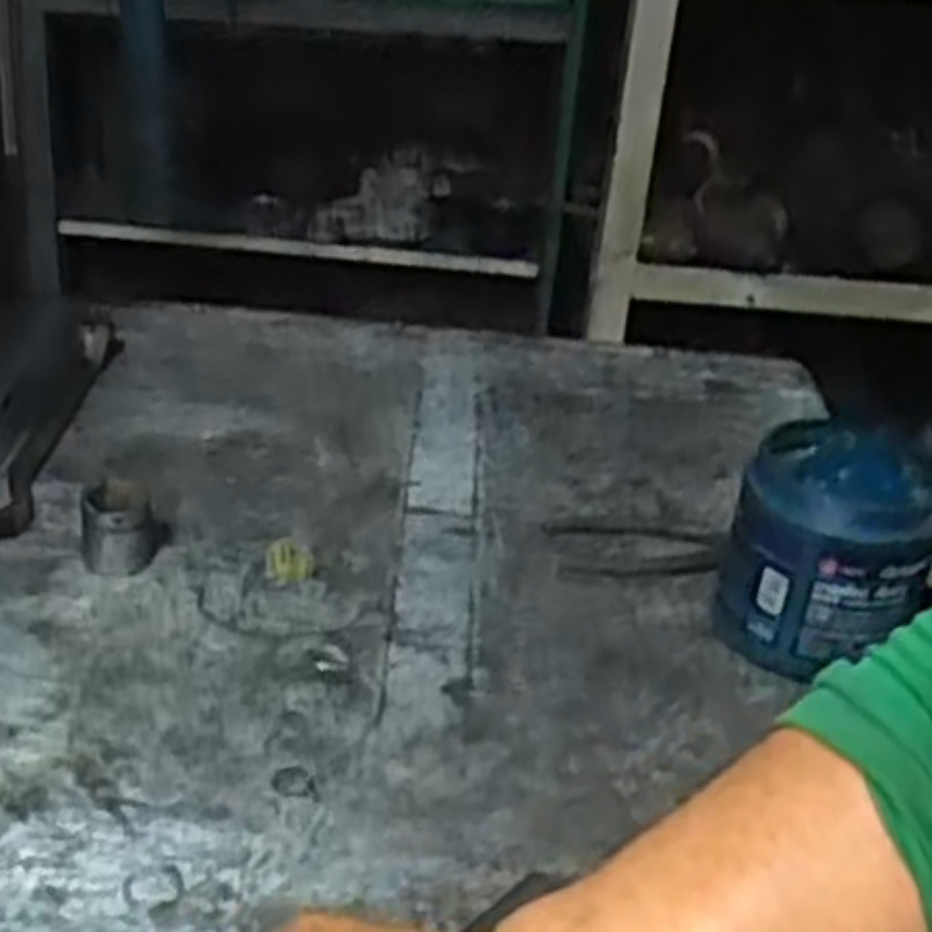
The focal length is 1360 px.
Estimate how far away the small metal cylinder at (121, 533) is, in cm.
70.6
